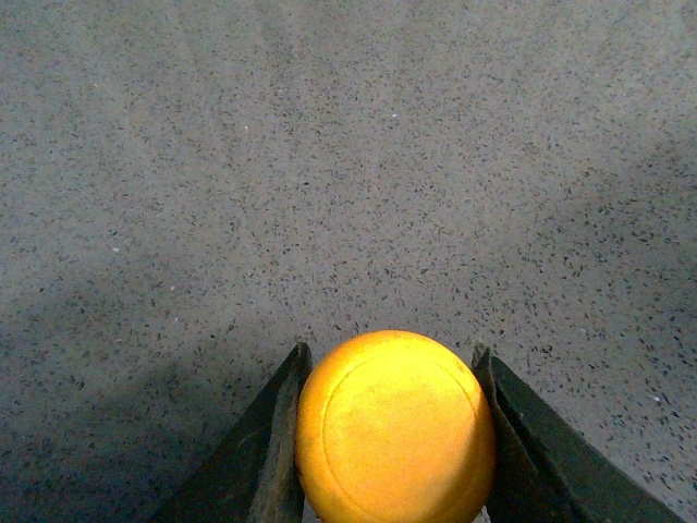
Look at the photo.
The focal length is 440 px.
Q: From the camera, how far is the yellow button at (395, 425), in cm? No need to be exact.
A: Roughly 8 cm.
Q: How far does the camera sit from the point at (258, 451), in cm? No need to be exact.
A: Roughly 7 cm.
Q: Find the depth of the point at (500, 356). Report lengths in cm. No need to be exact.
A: Roughly 18 cm.
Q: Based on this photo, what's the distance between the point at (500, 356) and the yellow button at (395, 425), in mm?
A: Roughly 113 mm.
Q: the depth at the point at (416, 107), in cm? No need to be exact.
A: Roughly 26 cm.
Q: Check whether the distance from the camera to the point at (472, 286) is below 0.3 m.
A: Yes.
